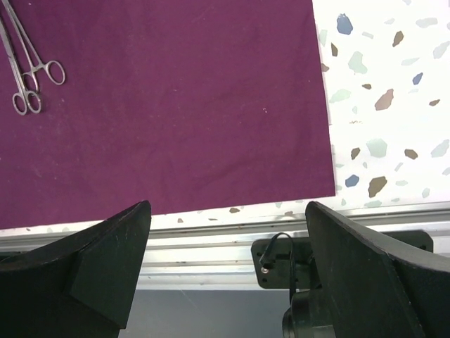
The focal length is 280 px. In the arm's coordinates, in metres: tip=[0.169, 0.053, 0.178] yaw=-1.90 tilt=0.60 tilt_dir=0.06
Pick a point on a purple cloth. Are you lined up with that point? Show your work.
Purple cloth: pixel (188, 107)
Where the gripper would land, going straight down: (267, 141)
Gap right in the image: about -0.091 m
Gap up in the image: about 0.034 m
Image right, in the arm's axes = (cos(yaw), sin(yaw)) = (cos(-1.90), sin(-1.90)) = (-0.323, -0.946)
Image up, in the arm's axes = (-sin(yaw), cos(yaw)) = (0.946, -0.323)
Move = gap right * image right + gap up * image up = -0.091 * (-0.323, -0.946) + 0.034 * (0.946, -0.323) = (0.062, 0.075) m
Goal = tip + move = (0.169, 0.053) + (0.062, 0.075) = (0.231, 0.128) m
Distance to move = sqrt(0.062^2 + 0.075^2) = 0.097 m
Lined up (within 0.02 m)? 0.097 >= 0.02, so no
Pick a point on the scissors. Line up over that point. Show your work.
Scissors: pixel (21, 32)
Where the gripper would land, going straight down: (267, 141)
Gap right in the image: about -0.299 m
Gap up in the image: about 0.120 m
Image right, in the arm's axes = (cos(yaw), sin(yaw)) = (cos(-1.90), sin(-1.90)) = (-0.323, -0.946)
Image up, in the arm's axes = (-sin(yaw), cos(yaw)) = (0.946, -0.323)
Move = gap right * image right + gap up * image up = -0.299 * (-0.323, -0.946) + 0.120 * (0.946, -0.323) = (0.210, 0.244) m
Goal = tip + move = (0.169, 0.053) + (0.210, 0.244) = (0.379, 0.297) m
Distance to move = sqrt(0.210^2 + 0.244^2) = 0.322 m
Lined up before moving (within 0.02 m)? 0.322 >= 0.02, so no
